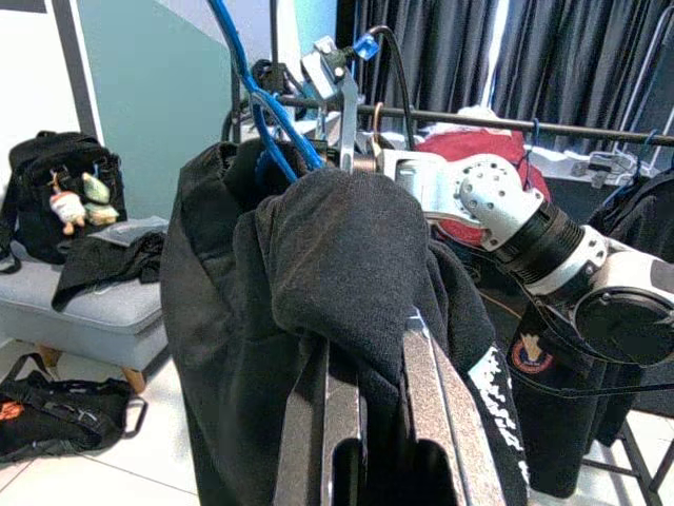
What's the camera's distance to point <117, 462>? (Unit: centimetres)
around 97.8 centimetres
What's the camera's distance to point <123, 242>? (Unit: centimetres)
around 106.1 centimetres
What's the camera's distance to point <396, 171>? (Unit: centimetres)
around 31.7 centimetres
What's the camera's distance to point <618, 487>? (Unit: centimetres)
around 101.5 centimetres
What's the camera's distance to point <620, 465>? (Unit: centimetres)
around 105.1 centimetres
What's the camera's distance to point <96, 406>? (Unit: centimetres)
around 102.7 centimetres
